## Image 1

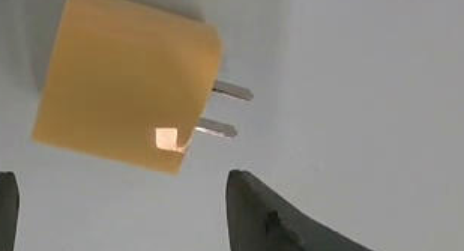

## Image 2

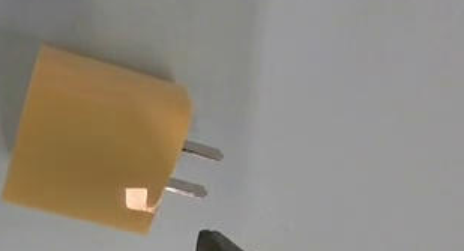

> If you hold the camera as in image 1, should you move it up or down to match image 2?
up
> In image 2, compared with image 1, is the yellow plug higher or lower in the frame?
lower
